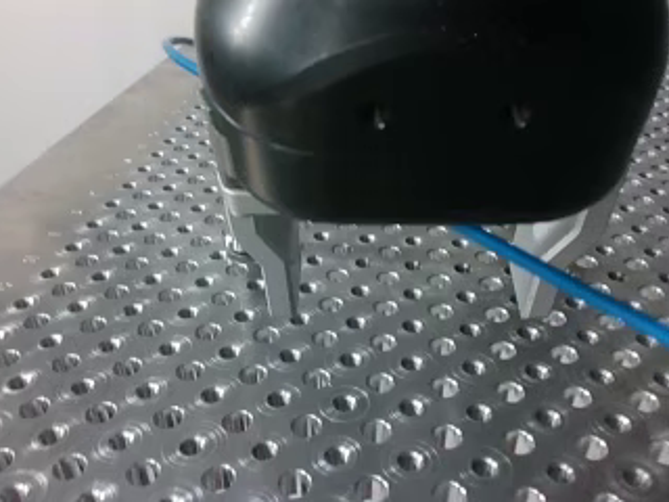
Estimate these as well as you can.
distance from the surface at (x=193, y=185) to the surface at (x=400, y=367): 16.4 centimetres
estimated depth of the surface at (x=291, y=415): 18.5 centimetres
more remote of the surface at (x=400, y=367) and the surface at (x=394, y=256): the surface at (x=394, y=256)
